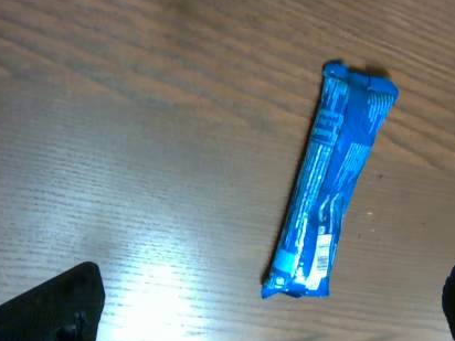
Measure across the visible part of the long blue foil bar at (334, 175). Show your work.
Physical size ≈ 18.9 cm
Edge pixels: (300, 296), (363, 74)
Size in the image = √((363 − 300)² + (296 − 74)²) = 231 px
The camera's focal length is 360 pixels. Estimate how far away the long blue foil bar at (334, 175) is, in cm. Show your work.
Depth = focal length × physical size ÷ size in the image = 360 × 18.9 ÷ 231 = 29.5 cm
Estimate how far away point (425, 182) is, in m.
0.337
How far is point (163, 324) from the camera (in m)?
0.297
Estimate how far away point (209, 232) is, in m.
0.290
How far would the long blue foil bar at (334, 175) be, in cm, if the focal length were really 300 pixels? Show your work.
Depth = focal length × physical size ÷ size in the image = 300 × 18.9 ÷ 231 = 24.5 cm
